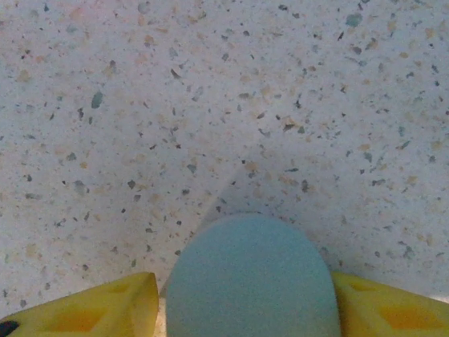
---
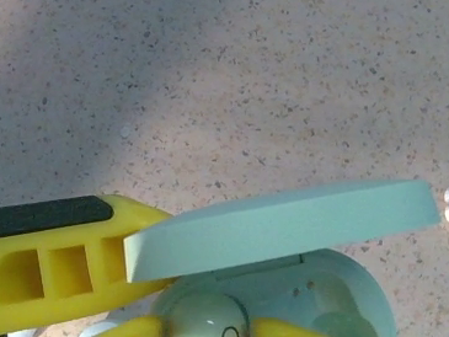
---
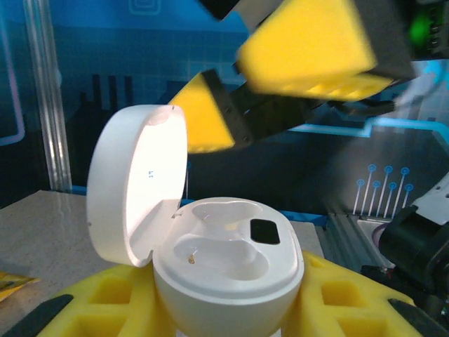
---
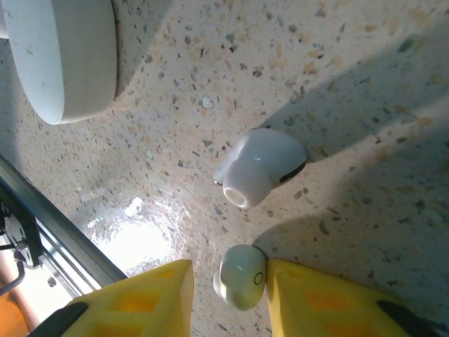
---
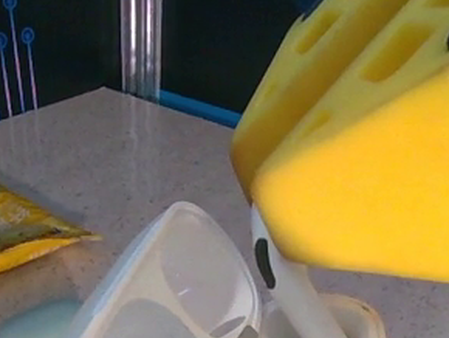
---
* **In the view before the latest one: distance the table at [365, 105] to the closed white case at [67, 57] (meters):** 0.092
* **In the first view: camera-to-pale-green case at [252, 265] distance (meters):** 0.074
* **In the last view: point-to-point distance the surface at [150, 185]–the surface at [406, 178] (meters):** 0.546
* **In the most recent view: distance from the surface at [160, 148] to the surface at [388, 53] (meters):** 0.620
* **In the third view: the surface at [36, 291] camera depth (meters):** 0.389
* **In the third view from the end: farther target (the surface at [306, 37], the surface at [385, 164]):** surface at [385, 164]
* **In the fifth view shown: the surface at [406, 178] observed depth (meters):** 0.072
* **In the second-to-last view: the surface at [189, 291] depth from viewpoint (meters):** 0.085
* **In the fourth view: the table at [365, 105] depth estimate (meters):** 0.061
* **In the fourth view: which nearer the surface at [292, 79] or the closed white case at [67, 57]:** surface at [292, 79]
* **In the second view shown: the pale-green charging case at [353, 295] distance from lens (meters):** 0.109
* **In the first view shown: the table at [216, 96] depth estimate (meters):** 0.099
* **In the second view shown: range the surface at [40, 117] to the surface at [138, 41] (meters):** 0.087
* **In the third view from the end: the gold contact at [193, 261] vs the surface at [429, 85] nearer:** gold contact at [193, 261]
